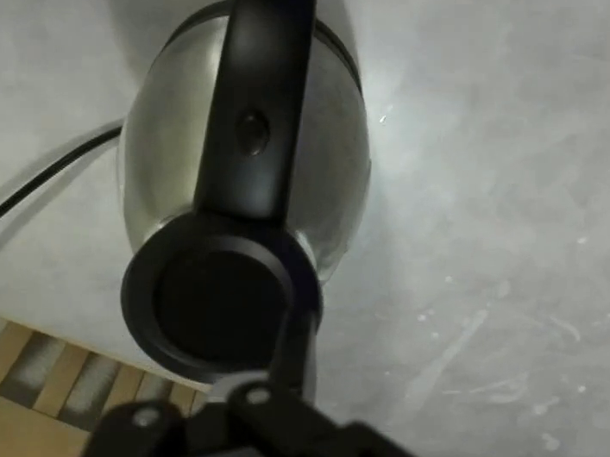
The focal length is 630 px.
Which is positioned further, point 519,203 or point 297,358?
point 519,203

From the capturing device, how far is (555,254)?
57.1 centimetres

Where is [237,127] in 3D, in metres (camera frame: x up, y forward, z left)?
(0.043, 0.278, 0.028)

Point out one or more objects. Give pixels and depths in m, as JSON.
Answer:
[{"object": "kettle", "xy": [333, 164], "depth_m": 0.340}, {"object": "raised lid", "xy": [217, 307], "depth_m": 0.279}]

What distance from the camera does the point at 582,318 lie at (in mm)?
612

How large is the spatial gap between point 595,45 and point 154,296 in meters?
0.38

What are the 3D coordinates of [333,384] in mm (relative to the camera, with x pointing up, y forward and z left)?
(-169, 677, -31)

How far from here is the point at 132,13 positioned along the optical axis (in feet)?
1.55

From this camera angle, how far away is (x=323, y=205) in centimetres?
32.6

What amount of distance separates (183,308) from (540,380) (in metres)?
0.51

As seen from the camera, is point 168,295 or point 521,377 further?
point 521,377

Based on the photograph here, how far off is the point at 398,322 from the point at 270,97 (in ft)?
1.30

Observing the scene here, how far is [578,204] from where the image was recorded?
1.772 feet

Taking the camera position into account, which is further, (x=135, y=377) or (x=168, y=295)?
(x=135, y=377)

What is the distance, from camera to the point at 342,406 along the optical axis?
696mm

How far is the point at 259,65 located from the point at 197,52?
0.10 m

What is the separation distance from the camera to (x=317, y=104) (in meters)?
0.34

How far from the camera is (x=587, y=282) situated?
1.927ft
